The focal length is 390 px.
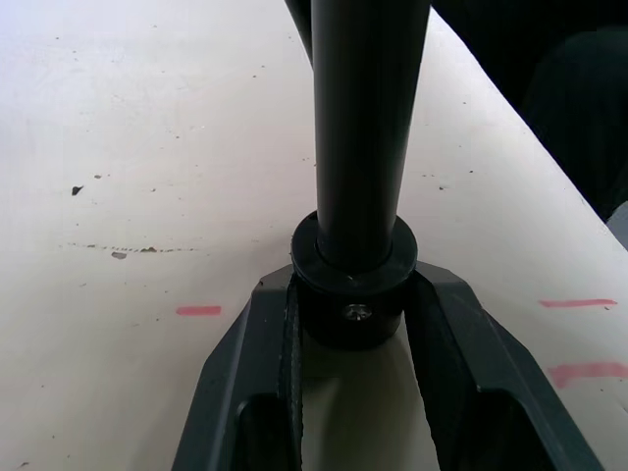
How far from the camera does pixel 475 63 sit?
0.192 meters

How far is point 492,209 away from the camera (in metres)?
0.121

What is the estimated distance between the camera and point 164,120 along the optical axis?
0.143 meters

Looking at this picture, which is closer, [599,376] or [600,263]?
[599,376]

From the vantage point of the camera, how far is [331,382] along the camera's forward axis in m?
0.081

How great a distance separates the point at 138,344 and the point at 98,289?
20 millimetres

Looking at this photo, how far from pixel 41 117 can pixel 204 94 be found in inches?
2.33

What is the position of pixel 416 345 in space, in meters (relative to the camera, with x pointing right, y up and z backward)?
(0.021, -0.023, -0.080)

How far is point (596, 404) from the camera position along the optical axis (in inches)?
3.19

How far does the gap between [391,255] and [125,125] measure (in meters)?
0.112

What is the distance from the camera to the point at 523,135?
150 millimetres

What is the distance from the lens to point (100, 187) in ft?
0.389

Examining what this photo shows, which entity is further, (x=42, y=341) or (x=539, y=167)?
(x=539, y=167)

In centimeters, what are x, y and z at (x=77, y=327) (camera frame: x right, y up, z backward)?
(-5.5, -2.2, -8.8)

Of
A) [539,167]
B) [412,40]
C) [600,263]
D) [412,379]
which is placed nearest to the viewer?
[412,40]

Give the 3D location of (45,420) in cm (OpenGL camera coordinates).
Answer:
(-5.2, -3.6, -7.4)

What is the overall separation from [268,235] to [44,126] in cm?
9.6

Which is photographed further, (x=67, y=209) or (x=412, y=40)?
(x=67, y=209)

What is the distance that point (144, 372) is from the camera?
8.1 cm

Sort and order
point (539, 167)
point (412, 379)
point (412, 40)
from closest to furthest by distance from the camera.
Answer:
point (412, 40) < point (412, 379) < point (539, 167)

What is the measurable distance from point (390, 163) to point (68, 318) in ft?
0.266

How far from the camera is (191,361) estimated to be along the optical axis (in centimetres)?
8.2
